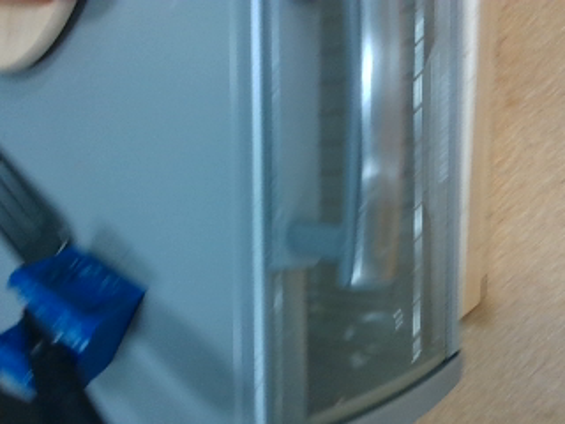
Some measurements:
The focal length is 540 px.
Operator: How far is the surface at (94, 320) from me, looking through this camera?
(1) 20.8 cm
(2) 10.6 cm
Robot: (1) 20.8 cm
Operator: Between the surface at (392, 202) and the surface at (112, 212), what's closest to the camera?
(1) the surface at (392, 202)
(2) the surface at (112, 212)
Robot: (1) the surface at (392, 202)
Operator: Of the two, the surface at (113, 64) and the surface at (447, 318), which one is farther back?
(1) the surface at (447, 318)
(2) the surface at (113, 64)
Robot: (1) the surface at (447, 318)
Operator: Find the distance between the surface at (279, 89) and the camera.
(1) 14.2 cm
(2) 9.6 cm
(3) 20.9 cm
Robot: (3) 20.9 cm
